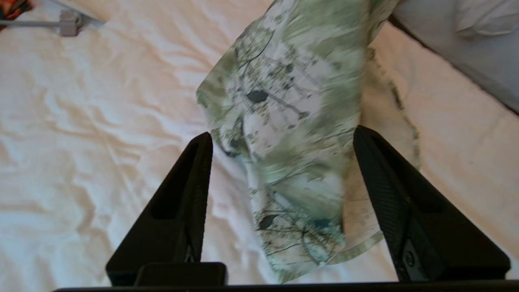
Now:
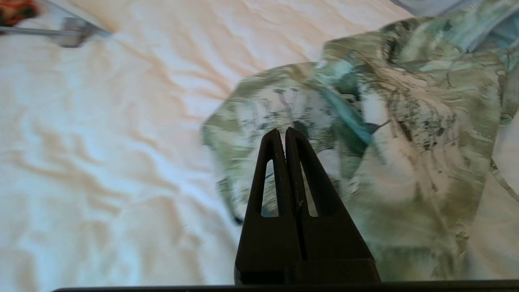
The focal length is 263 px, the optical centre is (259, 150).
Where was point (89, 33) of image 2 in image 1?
[83, 23]
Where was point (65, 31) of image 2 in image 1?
[62, 22]
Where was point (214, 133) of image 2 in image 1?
[207, 96]
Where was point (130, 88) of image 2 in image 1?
[130, 68]
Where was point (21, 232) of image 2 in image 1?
[72, 174]
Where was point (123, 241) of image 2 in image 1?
[147, 174]
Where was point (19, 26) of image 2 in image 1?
[19, 19]
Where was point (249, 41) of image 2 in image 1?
[223, 24]
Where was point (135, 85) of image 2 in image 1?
[133, 65]
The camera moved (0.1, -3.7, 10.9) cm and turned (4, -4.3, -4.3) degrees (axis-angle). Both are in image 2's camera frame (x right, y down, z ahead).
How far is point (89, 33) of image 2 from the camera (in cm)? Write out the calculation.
Match in image 1: (83, 23)
Lens distortion: small
Without the rotation = (83, 23) rotated by (-4, 4.3, 4.3) degrees = (124, 39)
Parallax in x = 124 - 89 = 35 px
Pixels from centre = 124 - 259 = -135 px
Depth = (focal length * move right - pixels from centre * move ahead) / parallax = (263 * 0.1 - (-135) * 10.9) / 35 = (26.3 - (-1471.5)) / 35 = 1497.8 / 35 = 42.8 cm
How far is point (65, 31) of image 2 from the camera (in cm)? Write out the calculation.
Match in image 1: (62, 22)
Lens distortion: small
Without the rotation = (62, 22) rotated by (-4, 4.3, 4.3) degrees = (105, 37)
Parallax in x = 105 - 65 = 40 px
Pixels from centre = 105 - 259 = -154 px
Depth = (focal length * move right - pixels from centre * move ahead) / parallax = (263 * 0.1 - (-154) * 10.9) / 40 = (26.3 - (-1678.6)) / 40 = 1704.9 / 40 = 42.6 cm
